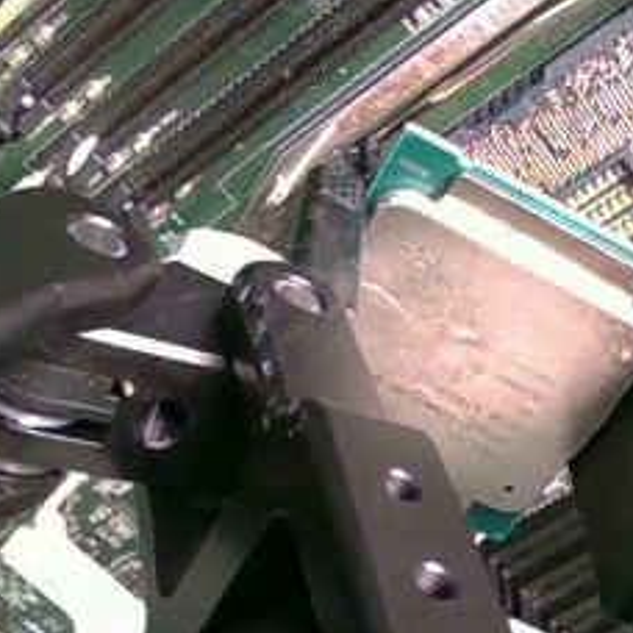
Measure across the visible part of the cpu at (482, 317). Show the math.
Actual size ≈ 4.2 cm
Edges: (364, 217), (601, 418)
Apparent size = sqrt((601 - 364)^2 + (418 - 217)^2) = 311 px
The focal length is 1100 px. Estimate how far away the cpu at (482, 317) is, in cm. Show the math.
Distance from the camera = focal length * actual size / apparent size = 1100 * 4.2 / 311 = 14.9 cm
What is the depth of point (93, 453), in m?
0.110
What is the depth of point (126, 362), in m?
0.107
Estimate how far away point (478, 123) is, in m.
0.163
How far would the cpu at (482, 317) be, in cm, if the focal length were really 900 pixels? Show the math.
Distance from the camera = focal length * actual size / apparent size = 900 * 4.2 / 311 = 12.2 cm
